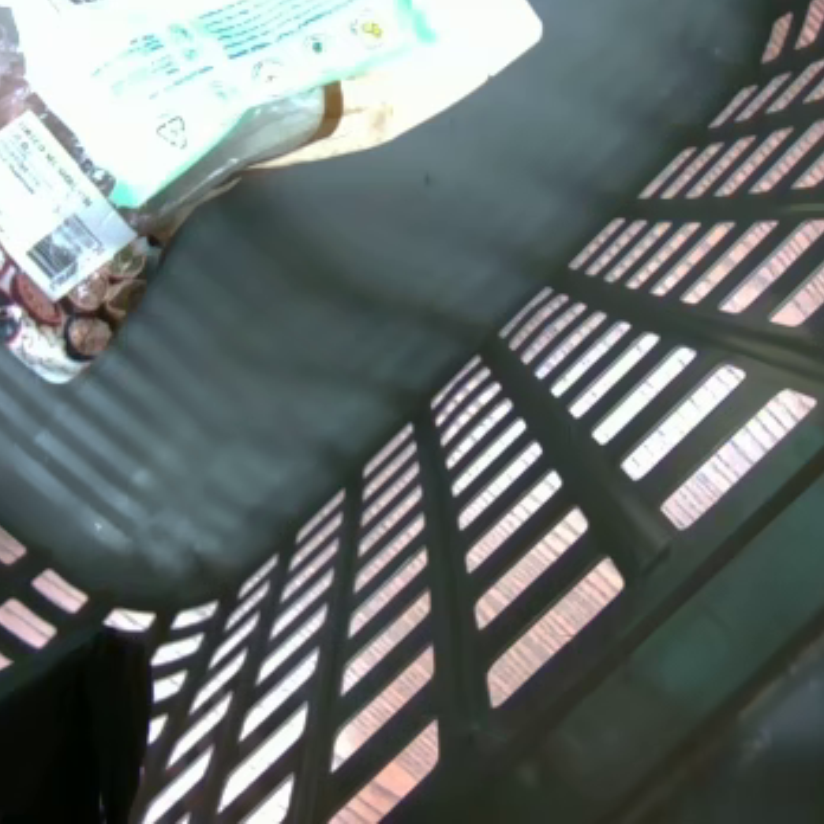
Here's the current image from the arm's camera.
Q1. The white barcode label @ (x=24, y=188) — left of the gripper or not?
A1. Yes

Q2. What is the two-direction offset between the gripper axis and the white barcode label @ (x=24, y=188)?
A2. 15.5 centimeters to the left; 2.5 centimeters up

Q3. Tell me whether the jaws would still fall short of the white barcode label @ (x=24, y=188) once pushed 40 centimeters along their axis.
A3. No

